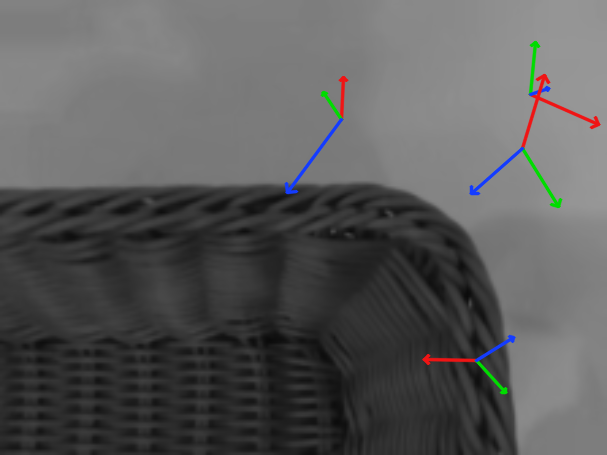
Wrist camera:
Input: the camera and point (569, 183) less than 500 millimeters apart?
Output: yes
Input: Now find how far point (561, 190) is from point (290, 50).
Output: 160 millimeters
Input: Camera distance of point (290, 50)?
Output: Estimated at 309 millimeters.
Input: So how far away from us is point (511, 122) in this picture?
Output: That's 309 millimeters.
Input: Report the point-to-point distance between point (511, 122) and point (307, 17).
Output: About 124 millimeters apart.
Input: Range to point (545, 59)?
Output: Looks like 320 millimeters.
